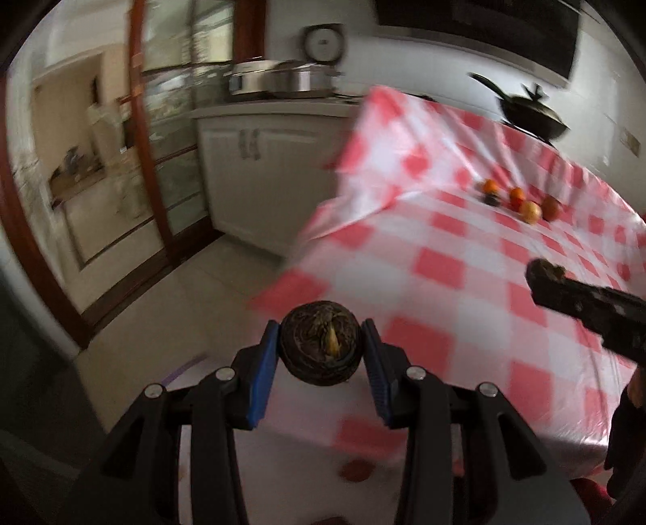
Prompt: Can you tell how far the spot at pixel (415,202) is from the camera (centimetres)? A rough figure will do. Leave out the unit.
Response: 35

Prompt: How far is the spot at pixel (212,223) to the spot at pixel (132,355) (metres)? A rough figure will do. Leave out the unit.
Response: 0.87

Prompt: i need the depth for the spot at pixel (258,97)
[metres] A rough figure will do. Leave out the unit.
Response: 0.98

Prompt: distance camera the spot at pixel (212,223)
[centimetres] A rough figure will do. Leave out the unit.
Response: 134

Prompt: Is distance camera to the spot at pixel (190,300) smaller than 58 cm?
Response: no

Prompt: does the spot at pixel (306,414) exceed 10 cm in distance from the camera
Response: yes

